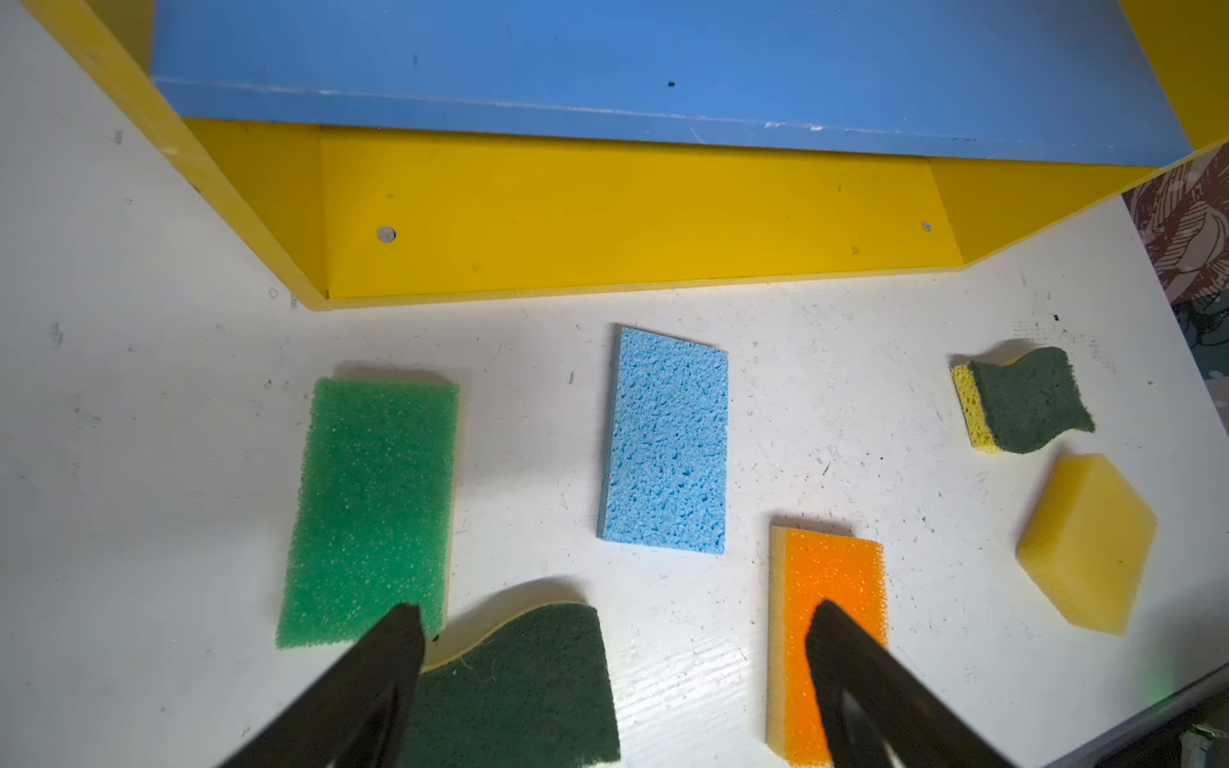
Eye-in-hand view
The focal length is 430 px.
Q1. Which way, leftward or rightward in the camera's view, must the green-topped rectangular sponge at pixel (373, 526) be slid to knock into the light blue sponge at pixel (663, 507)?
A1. rightward

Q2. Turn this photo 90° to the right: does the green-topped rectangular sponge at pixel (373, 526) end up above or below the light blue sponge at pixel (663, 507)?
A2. above

